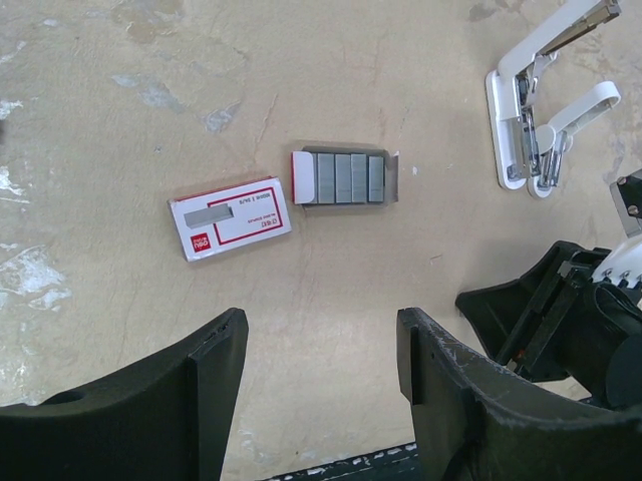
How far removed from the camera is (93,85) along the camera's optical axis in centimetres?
24.8

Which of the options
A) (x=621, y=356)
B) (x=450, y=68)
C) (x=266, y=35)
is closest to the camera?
(x=621, y=356)

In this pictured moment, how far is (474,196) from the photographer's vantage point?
0.37 meters

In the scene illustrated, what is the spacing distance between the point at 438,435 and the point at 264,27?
0.27 metres

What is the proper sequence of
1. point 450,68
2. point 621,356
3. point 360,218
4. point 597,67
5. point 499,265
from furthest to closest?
point 597,67, point 499,265, point 450,68, point 360,218, point 621,356

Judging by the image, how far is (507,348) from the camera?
0.29 metres

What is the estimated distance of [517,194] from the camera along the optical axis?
39.4cm

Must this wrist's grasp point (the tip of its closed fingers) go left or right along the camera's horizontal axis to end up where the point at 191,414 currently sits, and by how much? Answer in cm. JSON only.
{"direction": "left", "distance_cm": 3.0}

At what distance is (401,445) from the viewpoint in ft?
1.18

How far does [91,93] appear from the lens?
0.815ft

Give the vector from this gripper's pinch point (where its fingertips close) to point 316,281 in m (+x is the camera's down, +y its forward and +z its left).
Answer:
(0.003, 0.166, 0.005)

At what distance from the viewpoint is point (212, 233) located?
0.27 metres

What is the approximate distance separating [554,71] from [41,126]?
422 millimetres

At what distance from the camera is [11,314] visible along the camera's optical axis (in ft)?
0.79

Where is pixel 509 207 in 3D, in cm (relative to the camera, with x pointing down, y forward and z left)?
(-3.0, 39.0, -17.5)

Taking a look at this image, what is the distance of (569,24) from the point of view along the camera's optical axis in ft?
0.95

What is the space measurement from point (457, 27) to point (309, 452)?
1.180 ft

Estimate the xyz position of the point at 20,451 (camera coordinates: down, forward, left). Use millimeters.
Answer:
(23, 49, 33)

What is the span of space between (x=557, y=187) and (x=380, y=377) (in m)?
0.26

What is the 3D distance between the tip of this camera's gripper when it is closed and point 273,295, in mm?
158

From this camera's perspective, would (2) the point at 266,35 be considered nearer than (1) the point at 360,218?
Yes

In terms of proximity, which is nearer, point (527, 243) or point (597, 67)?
point (527, 243)

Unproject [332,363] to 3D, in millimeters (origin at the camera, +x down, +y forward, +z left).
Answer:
(93, 326, -9)

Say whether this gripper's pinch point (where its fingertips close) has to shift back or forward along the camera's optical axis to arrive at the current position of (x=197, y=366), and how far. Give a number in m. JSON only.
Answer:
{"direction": "back", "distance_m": 0.052}

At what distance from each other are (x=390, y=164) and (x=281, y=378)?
17.8 centimetres

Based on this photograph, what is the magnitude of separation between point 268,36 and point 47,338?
0.23 meters

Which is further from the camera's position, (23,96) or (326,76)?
(326,76)
